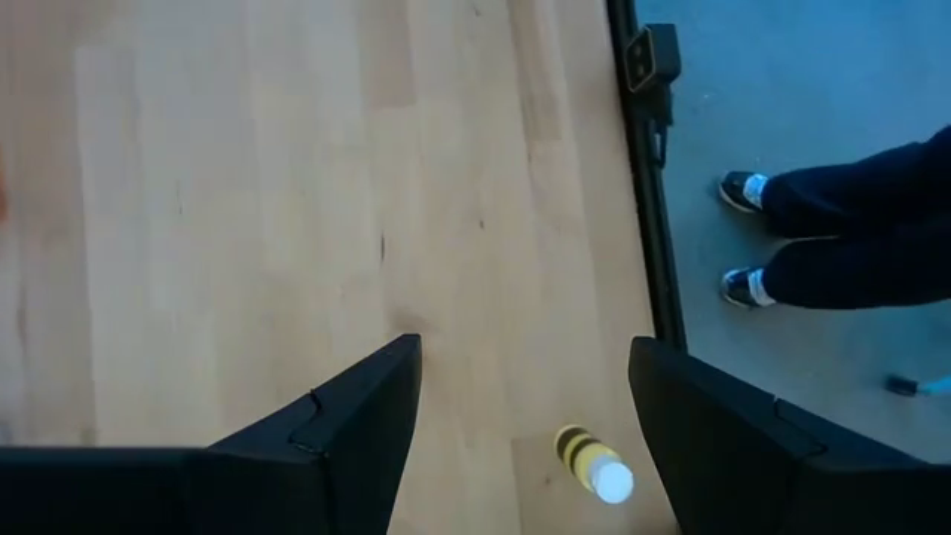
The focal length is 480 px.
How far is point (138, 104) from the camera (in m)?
0.404
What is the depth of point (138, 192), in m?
0.398
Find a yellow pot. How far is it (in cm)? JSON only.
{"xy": [593, 464], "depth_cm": 33.5}
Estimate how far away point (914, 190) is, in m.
0.956
